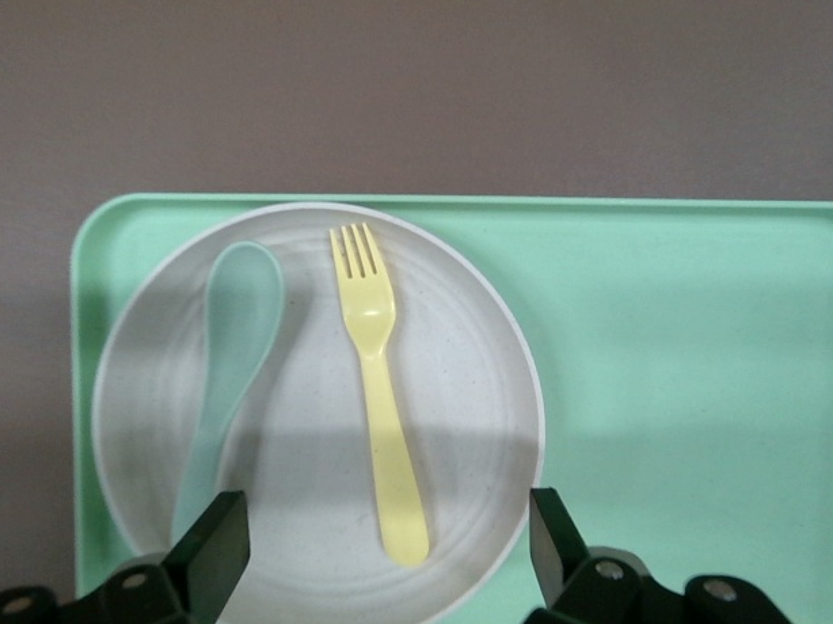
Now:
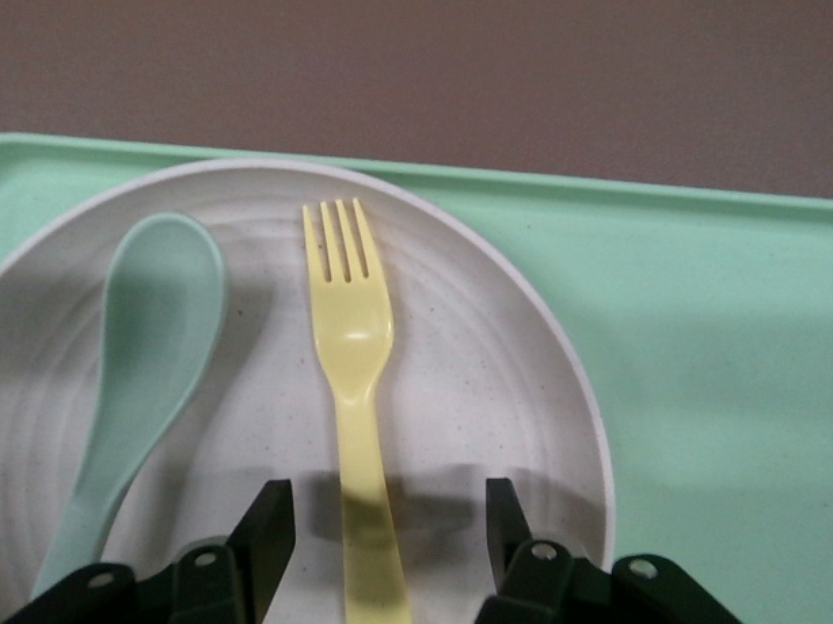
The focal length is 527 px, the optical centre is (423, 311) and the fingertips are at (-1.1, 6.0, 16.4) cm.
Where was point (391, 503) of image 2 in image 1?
[402, 425]
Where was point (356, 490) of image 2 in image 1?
[377, 416]
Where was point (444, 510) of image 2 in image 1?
[438, 426]
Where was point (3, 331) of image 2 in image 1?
[142, 326]
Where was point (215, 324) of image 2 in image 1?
[278, 313]
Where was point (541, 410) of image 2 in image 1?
[498, 355]
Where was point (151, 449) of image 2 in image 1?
[243, 396]
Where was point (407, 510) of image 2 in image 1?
[413, 428]
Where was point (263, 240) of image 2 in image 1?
[304, 253]
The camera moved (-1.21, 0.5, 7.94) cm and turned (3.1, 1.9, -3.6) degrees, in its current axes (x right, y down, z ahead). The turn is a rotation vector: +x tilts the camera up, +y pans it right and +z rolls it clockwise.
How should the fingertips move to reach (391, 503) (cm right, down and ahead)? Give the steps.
Match in image 1: (402, 425)
Lens distortion: small
Corrected for the turn = (402, 425) rotated by (-3.1, -1.9, 3.6) degrees = (376, 453)
Disparity in y = 453 - 503 = -50 px
Pixels from centre = 453 - 311 = 142 px
Depth = (focal length × move down - pixels from centre × move ahead) / disparity = (527 × 0.5 - 142 × 7.94) / (-50) = (263.5 - 1127.48) / (-50) = -863.98 / (-50) = 17.3 cm
Right of the camera = (x - centre x) × depth / focal length = (391 - 423) × 17.3 / 527 = -1.1 cm
Down from the camera = (y - centre y) × depth / focal length = (503 - 311) × 17.3 / 527 = 6.3 cm
From the fingertips = (right, down, depth) - fingertips = (-1.1, 6.3, 17.3) - (-1.1, 6.0, 16.4) = (0.0, 0.3, 0.9) cm
If I closed now, would that point be between the fingertips? maybe
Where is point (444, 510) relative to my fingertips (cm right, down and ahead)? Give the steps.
Match in image 1: (438, 426)
Lens distortion: small
Corrected for the turn = (438, 426) rotated by (-3.1, -1.9, 3.6) degrees = (412, 456)
Disparity in y = 456 - 510 = -54 px
Pixels from centre = 456 - 311 = 145 px
Depth = (focal length × move down - pixels from centre × move ahead) / disparity = (527 × 0.5 - 145 × 7.94) / (-54) = (263.5 - 1151.3) / (-54) = -887.8 / (-54) = 16.4 cm
Right of the camera = (x - centre x) × depth / focal length = (444 - 423) × 16.4 / 527 = 0.7 cm
Down from the camera = (y - centre y) × depth / focal length = (510 - 311) × 16.4 / 527 = 6.2 cm
From the fingertips = (right, down, depth) - fingertips = (0.7, 6.2, 16.4) - (-1.1, 6.0, 16.4) = (1.8, 0.2, 0.0) cm
If I closed now, would that point be between the fingertips? yes
